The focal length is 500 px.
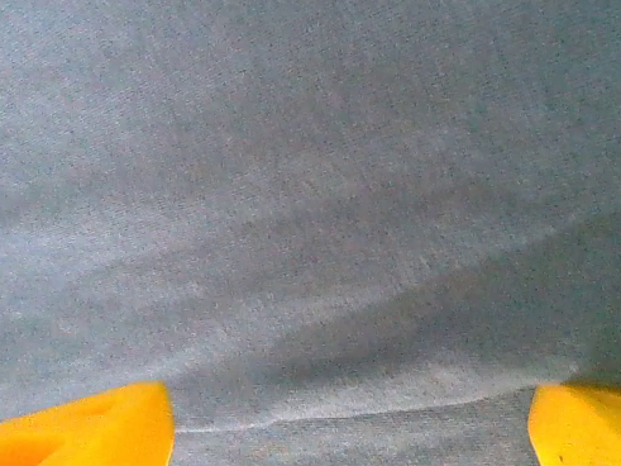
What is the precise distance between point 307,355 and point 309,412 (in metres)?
0.015

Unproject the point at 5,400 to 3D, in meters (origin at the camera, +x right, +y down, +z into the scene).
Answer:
(-0.107, 0.059, 0.184)

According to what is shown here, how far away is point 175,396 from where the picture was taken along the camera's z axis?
5.53 inches

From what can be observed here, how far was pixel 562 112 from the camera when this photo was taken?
0.076 m

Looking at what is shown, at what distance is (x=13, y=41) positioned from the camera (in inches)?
5.21

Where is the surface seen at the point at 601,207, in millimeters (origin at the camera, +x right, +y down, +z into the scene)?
(48, -4, 77)

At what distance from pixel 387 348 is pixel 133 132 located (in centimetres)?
7.8

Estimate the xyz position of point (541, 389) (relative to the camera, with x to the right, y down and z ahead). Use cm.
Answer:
(4.3, 2.9, 8.9)

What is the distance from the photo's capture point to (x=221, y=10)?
0.332 feet

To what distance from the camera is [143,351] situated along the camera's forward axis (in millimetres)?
142

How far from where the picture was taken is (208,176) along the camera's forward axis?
0.114 meters

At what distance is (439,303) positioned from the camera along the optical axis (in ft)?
0.314

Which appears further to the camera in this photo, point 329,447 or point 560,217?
point 329,447

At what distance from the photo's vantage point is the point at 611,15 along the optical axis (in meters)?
0.070

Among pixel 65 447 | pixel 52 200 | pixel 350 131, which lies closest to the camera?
pixel 65 447

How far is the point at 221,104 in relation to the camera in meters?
0.107

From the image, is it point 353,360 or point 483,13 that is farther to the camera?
point 353,360

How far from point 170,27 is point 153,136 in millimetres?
25

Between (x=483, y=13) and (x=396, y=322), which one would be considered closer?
(x=483, y=13)

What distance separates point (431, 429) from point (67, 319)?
111 millimetres

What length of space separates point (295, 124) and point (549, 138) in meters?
0.048

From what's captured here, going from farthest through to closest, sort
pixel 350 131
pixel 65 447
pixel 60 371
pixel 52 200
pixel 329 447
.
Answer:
pixel 60 371 > pixel 52 200 > pixel 329 447 > pixel 350 131 > pixel 65 447

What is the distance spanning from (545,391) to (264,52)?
85 mm
